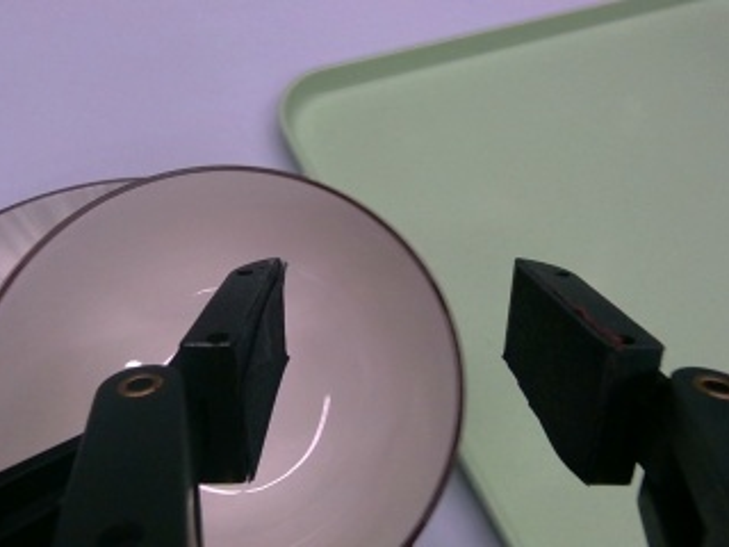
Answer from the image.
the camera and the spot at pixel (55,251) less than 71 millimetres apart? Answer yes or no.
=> No
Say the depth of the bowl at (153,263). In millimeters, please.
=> Around 149 millimetres
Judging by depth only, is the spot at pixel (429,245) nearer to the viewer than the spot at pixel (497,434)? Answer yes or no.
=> No
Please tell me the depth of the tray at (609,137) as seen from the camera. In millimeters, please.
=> Around 276 millimetres
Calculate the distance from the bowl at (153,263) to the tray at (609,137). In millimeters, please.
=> Around 248 millimetres
